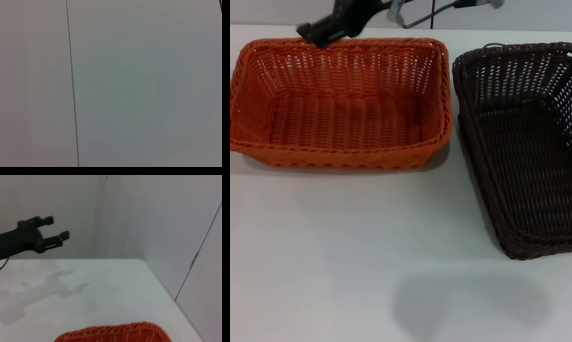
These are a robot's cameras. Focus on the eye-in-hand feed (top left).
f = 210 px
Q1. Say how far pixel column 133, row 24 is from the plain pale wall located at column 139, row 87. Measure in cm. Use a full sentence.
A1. The real-world distance between pixel column 133, row 24 and the plain pale wall located at column 139, row 87 is approximately 14.4 cm.

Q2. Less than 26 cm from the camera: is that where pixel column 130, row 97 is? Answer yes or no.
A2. no

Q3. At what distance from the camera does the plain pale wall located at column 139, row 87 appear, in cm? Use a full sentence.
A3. The camera's distance to the plain pale wall located at column 139, row 87 comes out to 48.6 cm.

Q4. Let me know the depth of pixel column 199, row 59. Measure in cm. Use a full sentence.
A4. In camera coordinates, pixel column 199, row 59 has a depth of 46.5 cm.

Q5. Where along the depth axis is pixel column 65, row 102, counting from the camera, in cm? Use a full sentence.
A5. The image puts pixel column 65, row 102 at a depth of 50.6 cm.

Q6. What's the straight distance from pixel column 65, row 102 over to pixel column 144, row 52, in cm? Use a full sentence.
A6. The distance separating pixel column 65, row 102 and pixel column 144, row 52 is roughly 22.1 cm.

